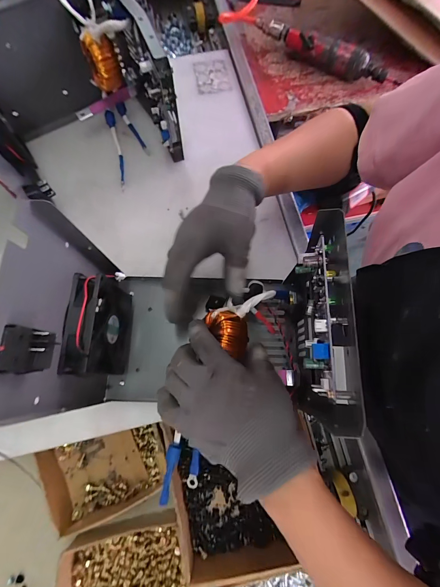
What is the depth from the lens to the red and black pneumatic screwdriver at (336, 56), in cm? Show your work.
Edge pixels: (256, 26), (387, 70)
Physical size across the line of sight ≈ 24.5 cm
Size in pixels = √((387 - 256)² + (70 - 26)²) = 138 px
Focal length ≈ 280 px
Distance from the camera = focal length × physical size / size in pixels = 280 × 24.5 / 138 = 49.7 cm
